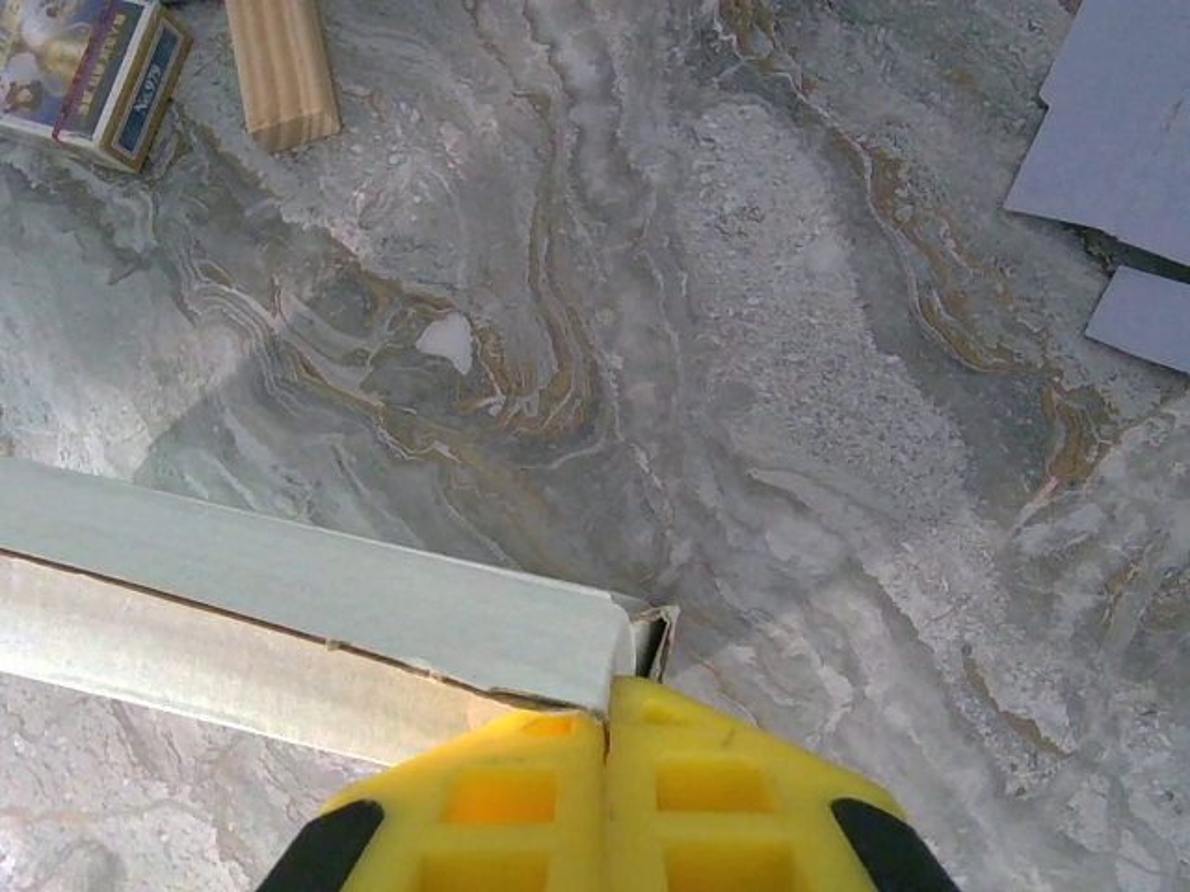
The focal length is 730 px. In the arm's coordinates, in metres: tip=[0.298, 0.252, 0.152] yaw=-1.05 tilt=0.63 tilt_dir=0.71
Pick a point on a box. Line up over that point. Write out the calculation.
Box: at (317, 597)
Going straight down, the gripper lands at: (664, 637)
Gap right in the image ≈ -0.037 m
Gap up in the image ≈ 0.016 m
Image right, in the arm's axes = (cos(yaw), sin(yaw)) = (cos(-1.05), sin(-1.05)) = (0.498, -0.867)
Image up, in the arm's axes = (-sin(yaw), cos(yaw)) = (0.867, 0.498)
Move = gap right * image right + gap up * image up = -0.037 * (0.498, -0.867) + 0.016 * (0.867, 0.498) = (-0.005, 0.040) m
Target = tip + move = (0.298, 0.252) + (-0.005, 0.040) = (0.293, 0.292) m
Length of the move = sqrt((-0.005)^2 + 0.040^2) = 0.040 m
Lined up before the move (within 0.02 m)? 0.040 >= 0.02, so no
